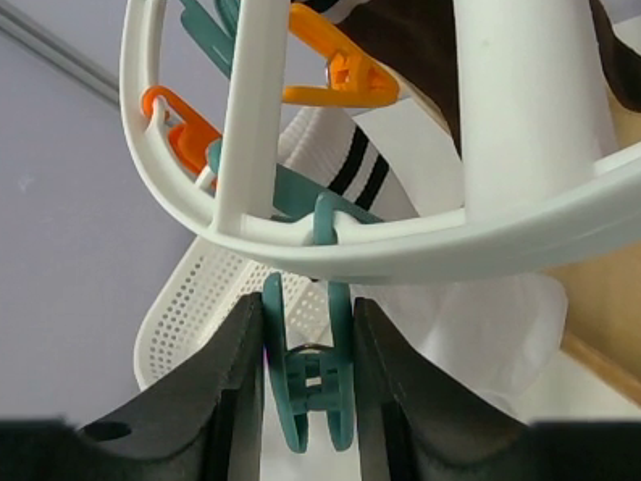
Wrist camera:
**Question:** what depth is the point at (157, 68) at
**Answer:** Around 9.5in.

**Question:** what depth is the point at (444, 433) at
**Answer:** Around 2.9in.

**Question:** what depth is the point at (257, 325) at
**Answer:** Around 5.0in.

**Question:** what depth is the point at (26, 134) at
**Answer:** Around 33.4in.

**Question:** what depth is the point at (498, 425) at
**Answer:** Around 3.0in.

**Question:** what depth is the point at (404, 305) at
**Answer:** Around 13.0in.

